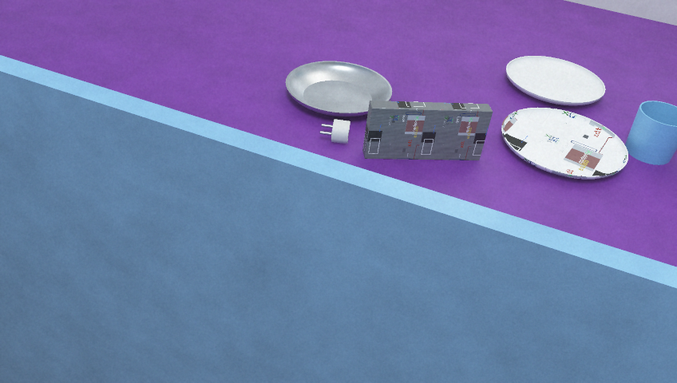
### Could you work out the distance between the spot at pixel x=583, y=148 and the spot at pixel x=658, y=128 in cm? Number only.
10.0

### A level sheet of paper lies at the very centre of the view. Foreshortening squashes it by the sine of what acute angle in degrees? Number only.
37

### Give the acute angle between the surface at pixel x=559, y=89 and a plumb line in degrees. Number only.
90

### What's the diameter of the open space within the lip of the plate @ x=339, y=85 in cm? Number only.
15.5

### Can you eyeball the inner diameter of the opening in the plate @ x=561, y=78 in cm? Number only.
16.1

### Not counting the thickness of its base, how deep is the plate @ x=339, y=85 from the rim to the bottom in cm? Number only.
2.0

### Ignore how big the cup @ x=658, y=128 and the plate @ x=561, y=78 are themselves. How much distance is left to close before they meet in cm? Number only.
9.1

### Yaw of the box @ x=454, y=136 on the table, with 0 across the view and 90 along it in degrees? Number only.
6

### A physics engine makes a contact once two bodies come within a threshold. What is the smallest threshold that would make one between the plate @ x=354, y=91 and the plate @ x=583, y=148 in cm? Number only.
16.7

